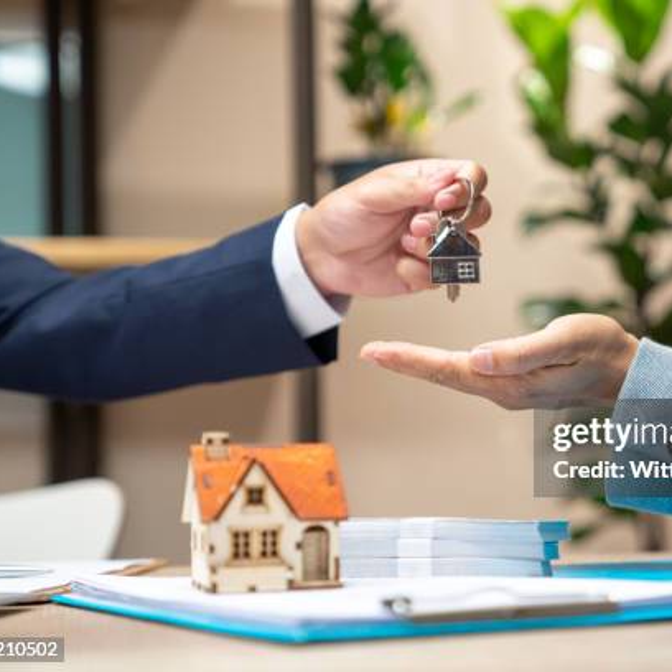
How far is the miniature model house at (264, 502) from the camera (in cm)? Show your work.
Edges: (182, 511), (348, 511)
Actual size ≈ 8.5 cm
Apparent size = 348 - 182 = 166 px
Focal length ≈ 2360 px
Distance from the camera = focal length * actual size / apparent size = 2360 * 8.5 / 166 = 120.8 cm
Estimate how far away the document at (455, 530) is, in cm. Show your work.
Edges: (340, 527), (569, 530)
Actual size ≈ 12.8 cm
Apparent size = sqrt((569 - 340)^2 + (530 - 527)^2) = 229 px
Distance from the camera = focal length * actual size / apparent size = 2360 * 12.8 / 229 = 131.9 cm
